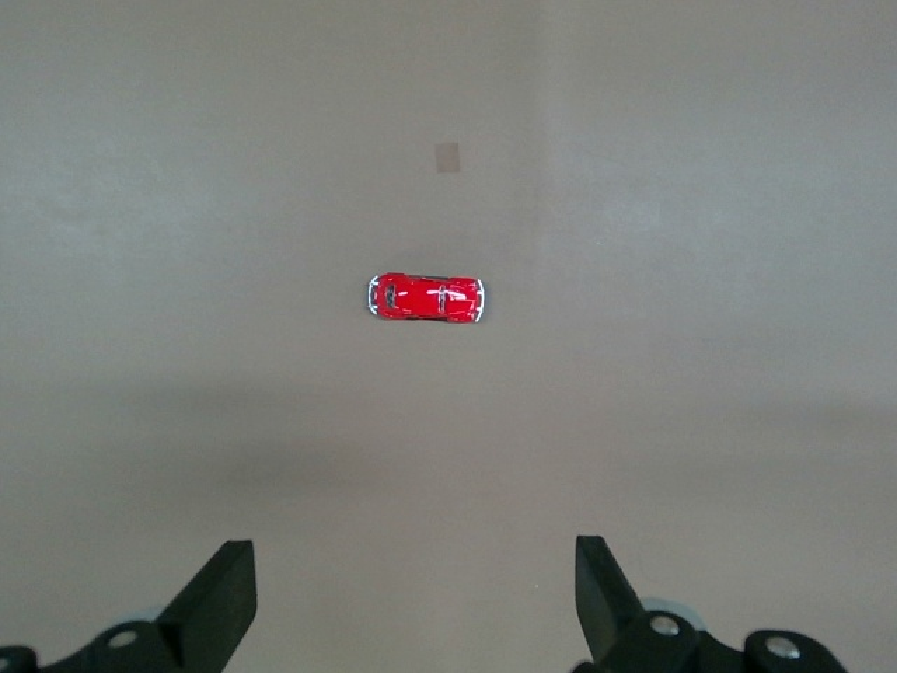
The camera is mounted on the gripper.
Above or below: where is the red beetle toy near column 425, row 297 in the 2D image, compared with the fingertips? above
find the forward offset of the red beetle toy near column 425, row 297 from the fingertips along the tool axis 382 mm
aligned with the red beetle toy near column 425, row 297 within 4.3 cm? no
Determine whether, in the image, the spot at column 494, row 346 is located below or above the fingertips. above
